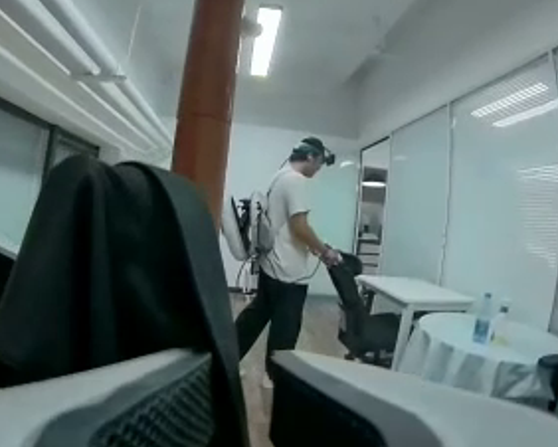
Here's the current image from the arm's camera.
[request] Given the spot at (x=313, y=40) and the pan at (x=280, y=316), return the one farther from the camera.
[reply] pan not visible
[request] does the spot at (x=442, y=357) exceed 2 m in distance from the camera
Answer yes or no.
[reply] no
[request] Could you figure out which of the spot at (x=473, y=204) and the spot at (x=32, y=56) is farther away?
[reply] the spot at (x=473, y=204)
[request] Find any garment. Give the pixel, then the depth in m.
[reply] (x=105, y=281), 0.10 m
